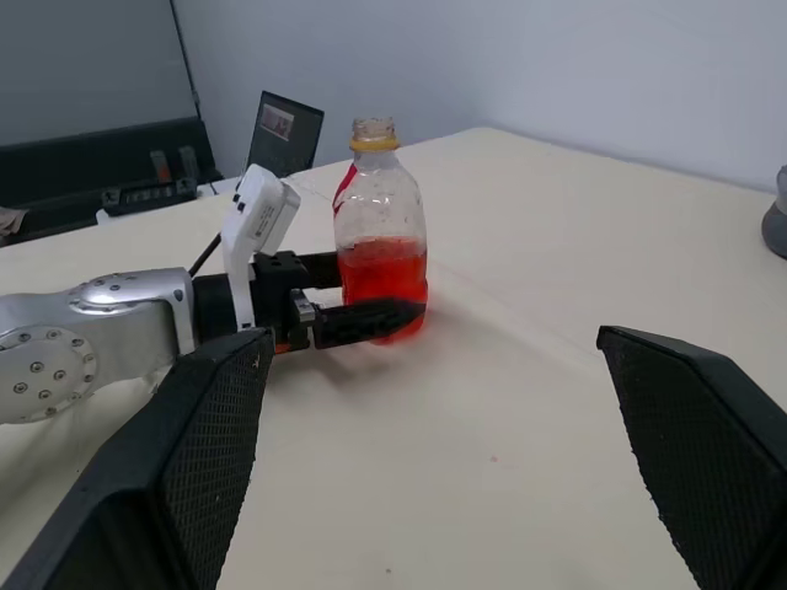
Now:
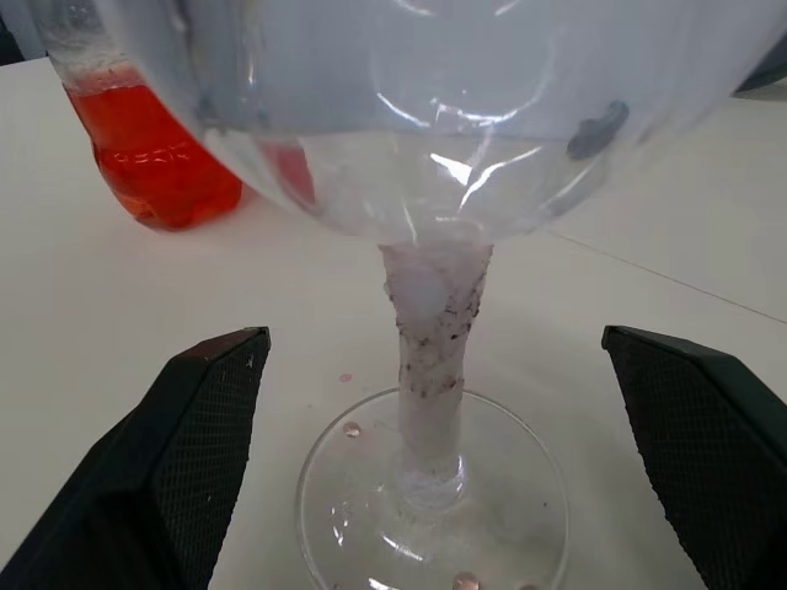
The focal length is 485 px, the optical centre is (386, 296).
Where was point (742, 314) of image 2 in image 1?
hidden
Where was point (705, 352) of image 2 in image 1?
on the gripper
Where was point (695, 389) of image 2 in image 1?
on the gripper
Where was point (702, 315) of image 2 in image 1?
hidden
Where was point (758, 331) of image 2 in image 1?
hidden
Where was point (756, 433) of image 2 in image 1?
on the gripper
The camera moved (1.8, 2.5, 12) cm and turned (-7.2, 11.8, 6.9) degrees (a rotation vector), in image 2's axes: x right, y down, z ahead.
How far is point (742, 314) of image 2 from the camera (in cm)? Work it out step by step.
In image 1: hidden, so can't triangulate
Depth by eye ≈ 16.6 cm
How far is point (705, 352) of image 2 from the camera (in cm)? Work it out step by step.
In image 1: it moves with the camera, so can't triangulate
Depth by eye ≈ 7.7 cm
